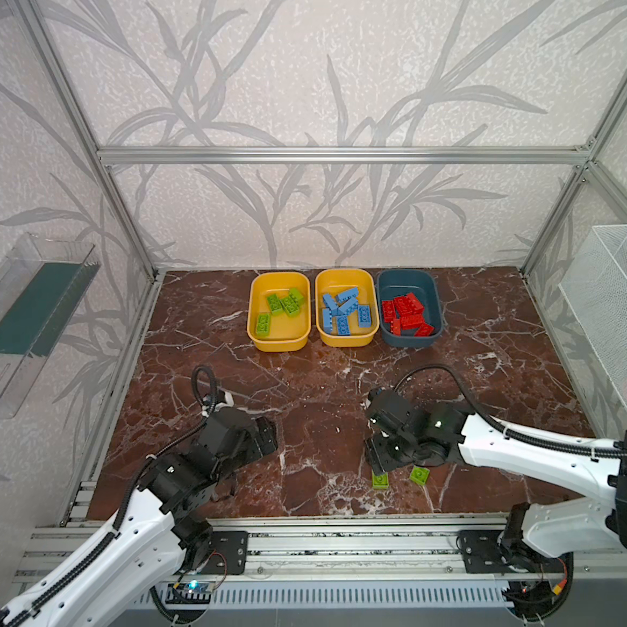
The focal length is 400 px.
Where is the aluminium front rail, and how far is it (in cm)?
(401, 555), 76.1 cm
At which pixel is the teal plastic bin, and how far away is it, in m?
(428, 294), 1.137 m
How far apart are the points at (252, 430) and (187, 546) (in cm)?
21.2
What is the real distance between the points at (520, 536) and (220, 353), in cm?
75.8
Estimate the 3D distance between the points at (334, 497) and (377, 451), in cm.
18.6
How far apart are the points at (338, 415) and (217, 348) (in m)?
0.370
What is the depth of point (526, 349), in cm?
105.2
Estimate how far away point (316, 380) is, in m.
0.989
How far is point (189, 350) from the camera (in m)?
1.051
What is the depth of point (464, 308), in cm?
114.3
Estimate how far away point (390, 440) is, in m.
0.713
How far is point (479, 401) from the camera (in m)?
0.957
